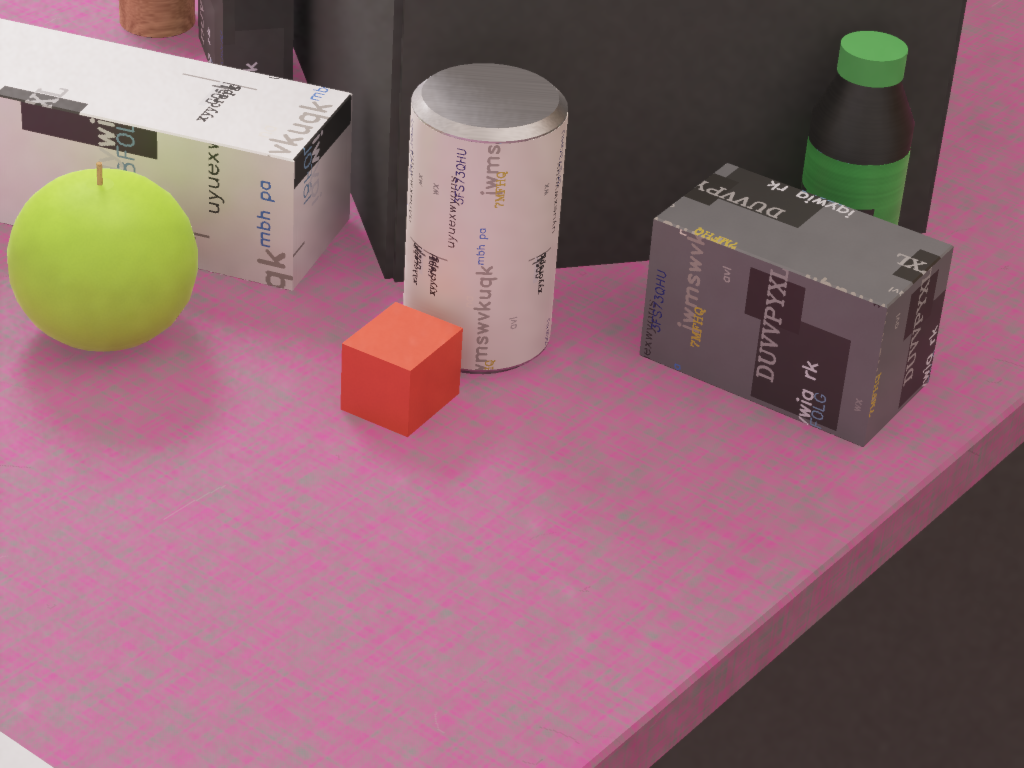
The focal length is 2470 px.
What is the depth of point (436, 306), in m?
1.061
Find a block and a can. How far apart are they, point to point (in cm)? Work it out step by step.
Block: at (401, 369), depth ≈ 102.1 cm
Can: at (486, 209), depth ≈ 102.8 cm
Gap in the image plane ≈ 7.5 cm
Depth gap = 102.8 - 102.1 = 0.7 cm
Straight-line distance = √(gap in the image plane² + depth gap²) = √(7.5² + 0.7²) = 7.5 cm
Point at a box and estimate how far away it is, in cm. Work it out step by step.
Location: (794, 302)
Edge pixels: (650, 251), (933, 355)
Apparent size = √((933 - 650)² + (355 - 251)²) = 302 px
Physical size ≈ 13.3 cm
Depth = focal length × physical size / apparent size = 2470 × 13.3 / 302 = 108.8 cm
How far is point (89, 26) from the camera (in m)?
1.335
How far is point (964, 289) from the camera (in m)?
1.162
